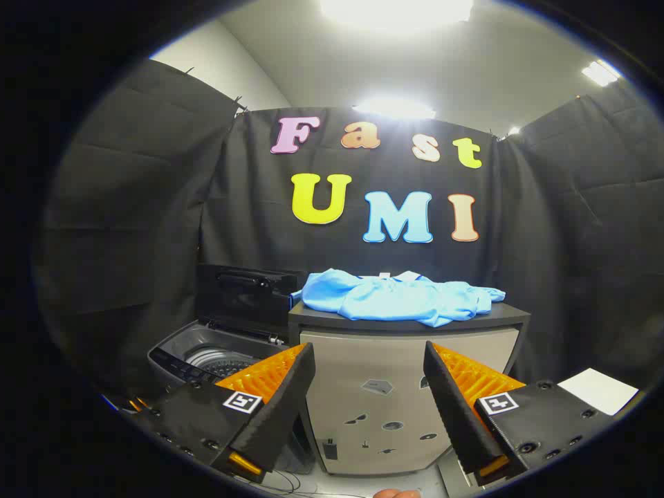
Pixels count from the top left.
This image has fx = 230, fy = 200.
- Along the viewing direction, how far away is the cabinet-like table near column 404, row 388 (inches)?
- 11.6 in.
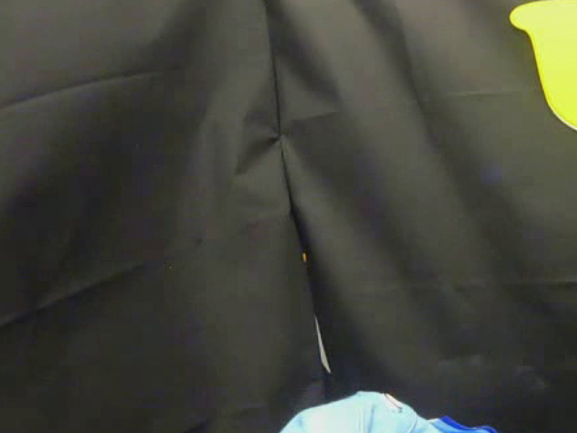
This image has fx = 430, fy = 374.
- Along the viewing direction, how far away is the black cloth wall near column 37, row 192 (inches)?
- 23.4 in.
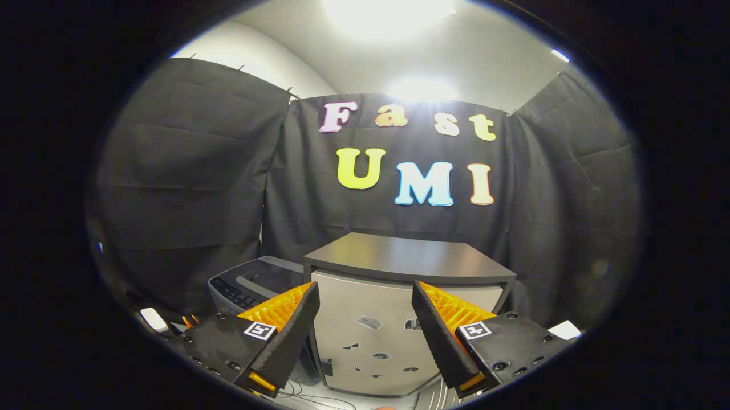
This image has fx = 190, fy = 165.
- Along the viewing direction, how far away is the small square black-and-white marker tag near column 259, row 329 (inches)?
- 2.3 in.
